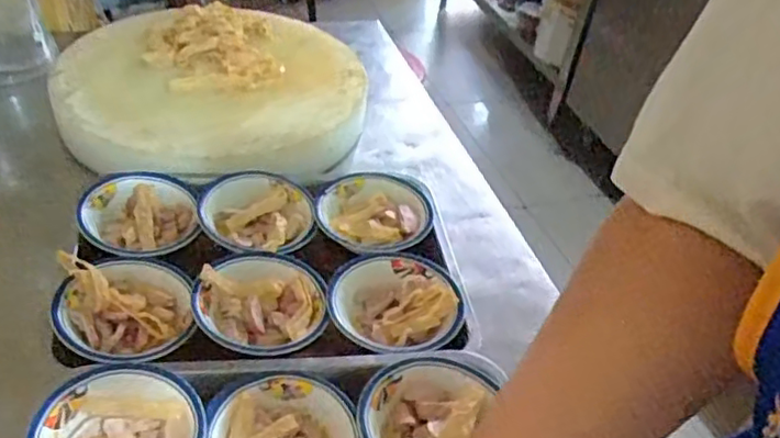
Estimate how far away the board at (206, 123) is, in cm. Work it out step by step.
Opposite edges: (46, 87), (367, 99)
True span ≈ 42.6 cm
Apparent span = √((367 - 46)² + (99 - 87)²) = 321 px
Focal length ≈ 690 px
Depth = focal length × true span / apparent span = 690 × 42.6 / 321 = 91.6 cm
